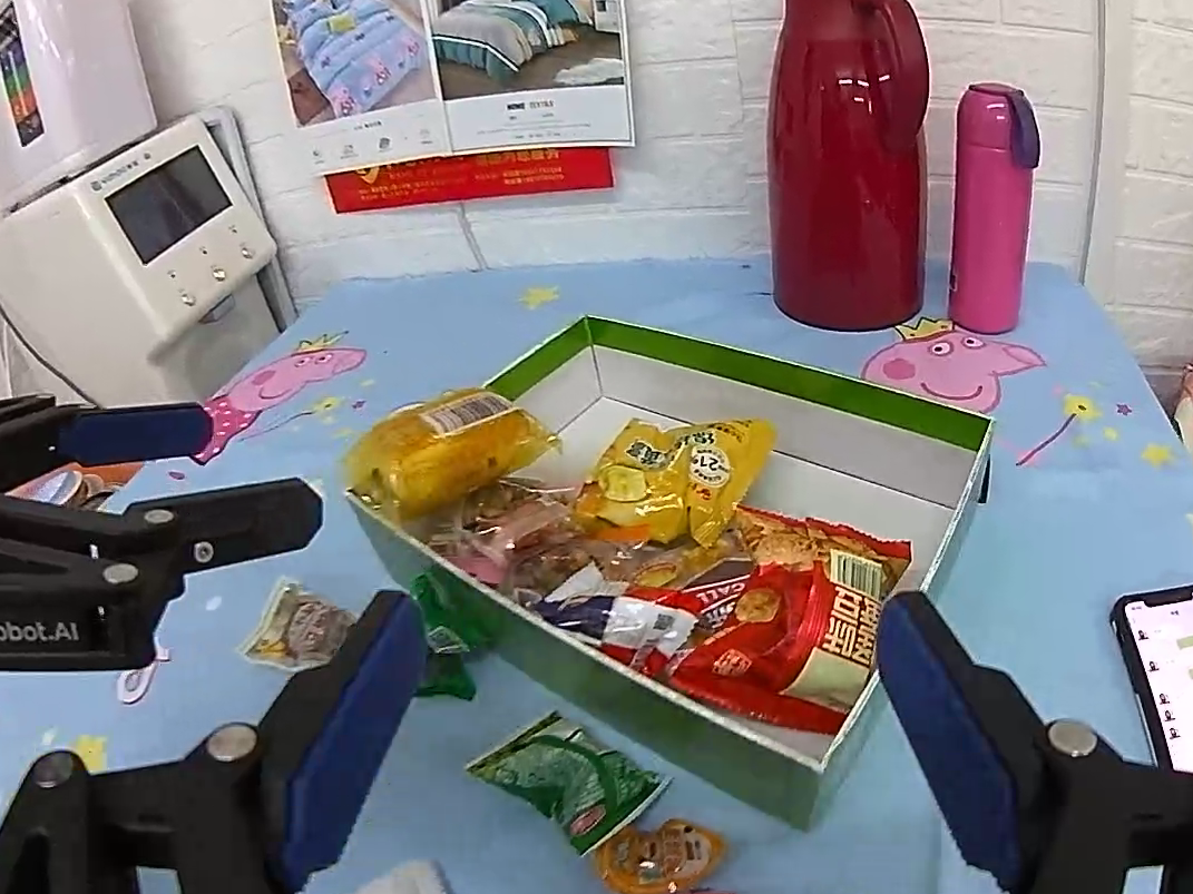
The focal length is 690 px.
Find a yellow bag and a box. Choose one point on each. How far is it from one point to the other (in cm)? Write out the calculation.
Yellow bag: pixel (662, 485), depth ≈ 35.7 cm
Box: pixel (878, 460), depth ≈ 38.1 cm
Offset in the image plane ≈ 12.6 cm
Depth offset = 38.1 − 35.7 = 2.4 cm
Distance = √(offset in the image plane² + depth offset²) = √(12.6² + 2.4²) = 12.8 cm
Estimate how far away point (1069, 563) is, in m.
0.317
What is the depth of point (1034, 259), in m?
0.602
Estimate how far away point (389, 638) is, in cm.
9.7
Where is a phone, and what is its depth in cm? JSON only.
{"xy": [1181, 646], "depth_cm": 24.8}
